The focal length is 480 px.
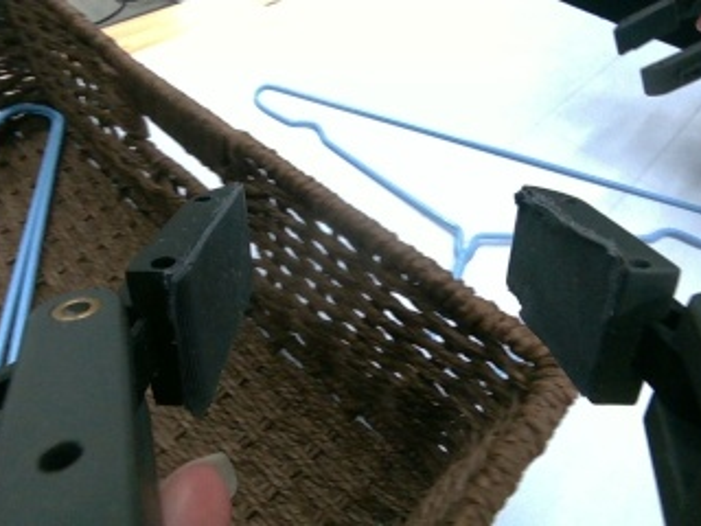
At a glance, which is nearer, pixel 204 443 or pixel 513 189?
pixel 204 443

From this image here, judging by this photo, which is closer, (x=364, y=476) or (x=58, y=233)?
(x=364, y=476)

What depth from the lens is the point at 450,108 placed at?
0.41 meters

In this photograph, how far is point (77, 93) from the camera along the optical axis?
0.28m

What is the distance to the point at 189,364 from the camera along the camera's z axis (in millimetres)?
83

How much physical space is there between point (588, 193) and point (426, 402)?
251mm

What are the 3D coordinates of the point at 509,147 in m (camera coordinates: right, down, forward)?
(0.127, -0.092, 0.381)

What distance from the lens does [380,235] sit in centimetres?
15.7

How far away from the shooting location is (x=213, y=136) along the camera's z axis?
0.20 metres

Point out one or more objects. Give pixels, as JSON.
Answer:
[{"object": "hanger", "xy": [496, 150]}]

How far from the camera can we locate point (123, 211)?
300mm

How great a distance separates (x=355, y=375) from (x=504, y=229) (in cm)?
16.9

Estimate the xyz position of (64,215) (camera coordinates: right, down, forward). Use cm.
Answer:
(-17.7, -2.9, 29.3)

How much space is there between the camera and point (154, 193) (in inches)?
10.53

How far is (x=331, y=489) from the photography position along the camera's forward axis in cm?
21.1

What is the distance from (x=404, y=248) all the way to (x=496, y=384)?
0.05 m

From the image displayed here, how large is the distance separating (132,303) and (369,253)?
9.4 cm
